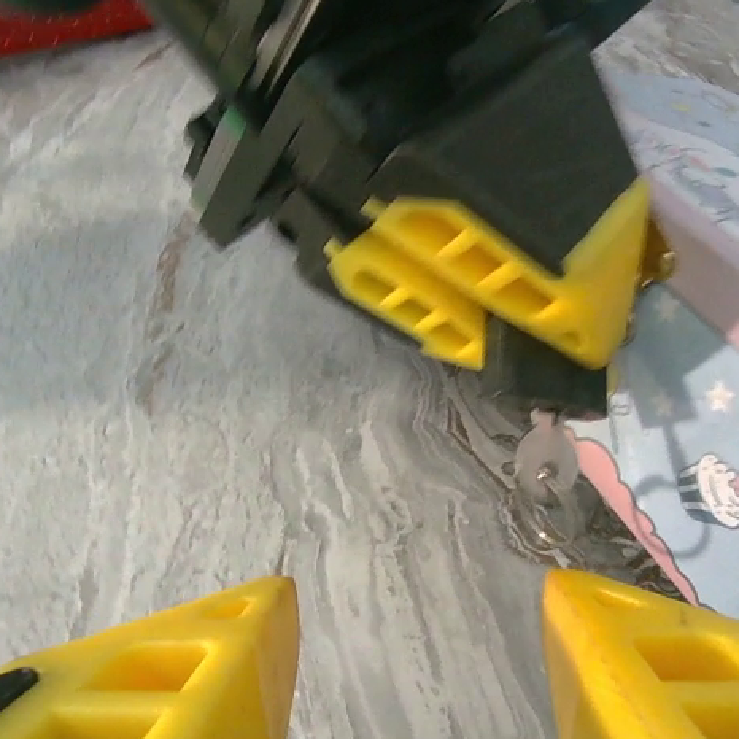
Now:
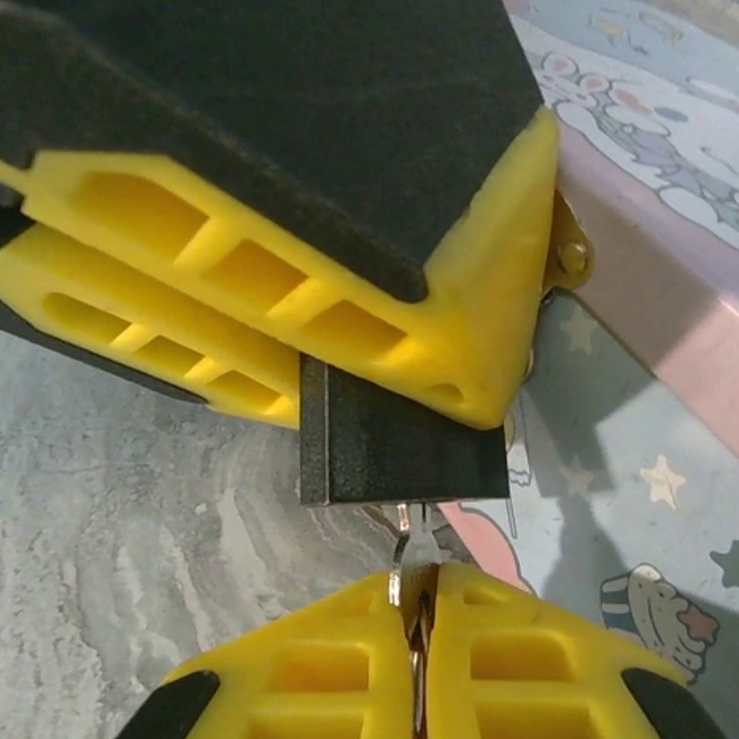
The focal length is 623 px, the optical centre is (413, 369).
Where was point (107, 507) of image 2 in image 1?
[290, 422]
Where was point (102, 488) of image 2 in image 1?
[287, 411]
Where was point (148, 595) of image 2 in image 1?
[313, 477]
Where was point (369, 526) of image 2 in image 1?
[460, 455]
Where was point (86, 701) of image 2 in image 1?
[275, 530]
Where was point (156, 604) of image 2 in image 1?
[318, 483]
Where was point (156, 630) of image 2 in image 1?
[317, 498]
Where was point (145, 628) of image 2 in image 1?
[311, 496]
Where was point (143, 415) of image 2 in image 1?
[314, 368]
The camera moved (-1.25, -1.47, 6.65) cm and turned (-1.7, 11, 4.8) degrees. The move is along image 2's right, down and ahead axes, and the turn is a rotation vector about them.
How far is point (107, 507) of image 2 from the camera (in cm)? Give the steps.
Same point in image 1: (290, 422)
Lens distortion: small
Corrected for the turn = (290, 422) rotated by (1.7, -11, -4.8) degrees = (164, 422)
Parallax in y = 422 - 507 = -85 px
Pixels from centre = 422 - 369 = 53 px
Depth = (focal length * move down - pixels from centre * move ahead) / parallax = (623 * (-1.47) - 53 * 6.65) / (-85) = (-915.81 - 352.45) / (-85) = -1268.26 / (-85) = 14.9 cm
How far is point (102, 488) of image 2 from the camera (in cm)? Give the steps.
Same point in image 1: (287, 411)
Lens distortion: small
Corrected for the turn = (287, 411) rotated by (1.7, -11, -4.8) degrees = (160, 411)
Parallax in y = 411 - 488 = -77 px
Pixels from centre = 411 - 369 = 42 px
Depth = (focal length * move down - pixels from centre * move ahead) / parallax = (623 * (-1.47) - 42 * 6.65) / (-77) = (-915.81 - 279.3) / (-77) = -1195.11 / (-77) = 15.5 cm
